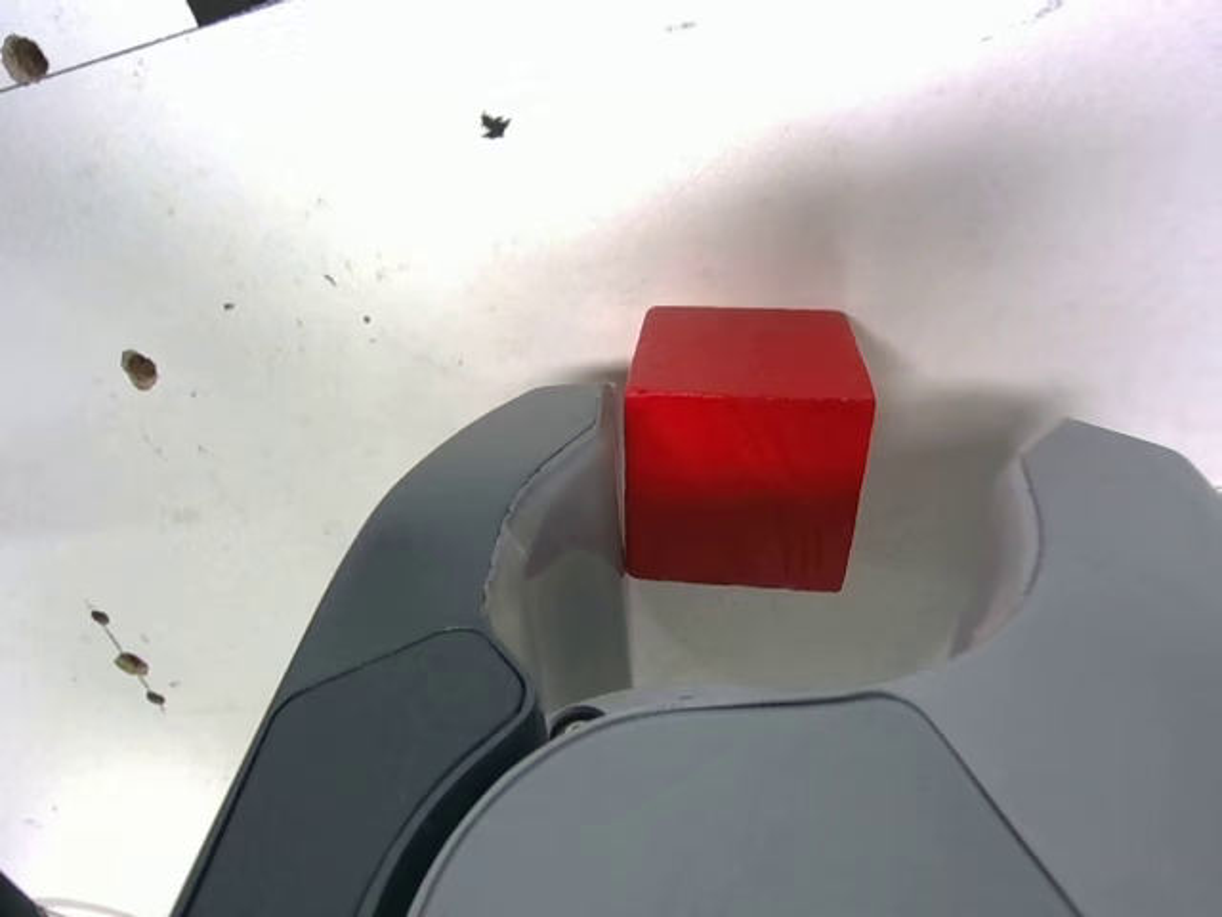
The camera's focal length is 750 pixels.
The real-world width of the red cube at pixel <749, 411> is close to 39 mm.
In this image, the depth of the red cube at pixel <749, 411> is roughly 117 mm.
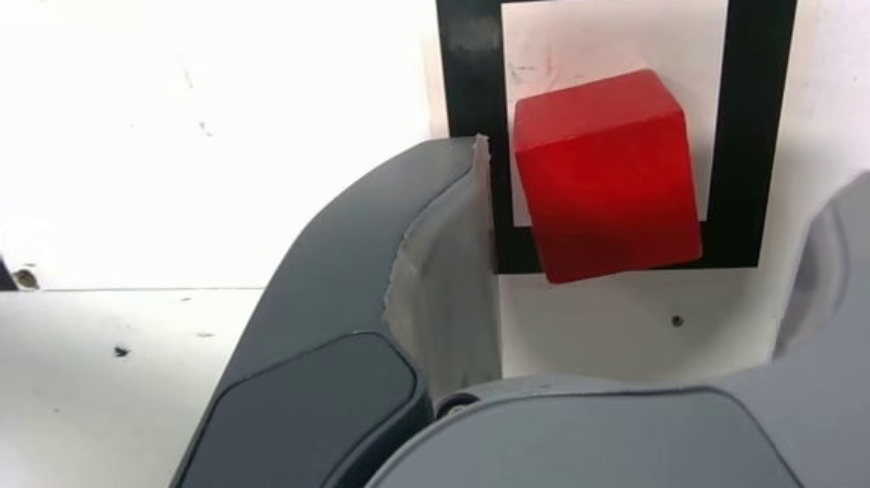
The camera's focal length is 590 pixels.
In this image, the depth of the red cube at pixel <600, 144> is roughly 137 mm.
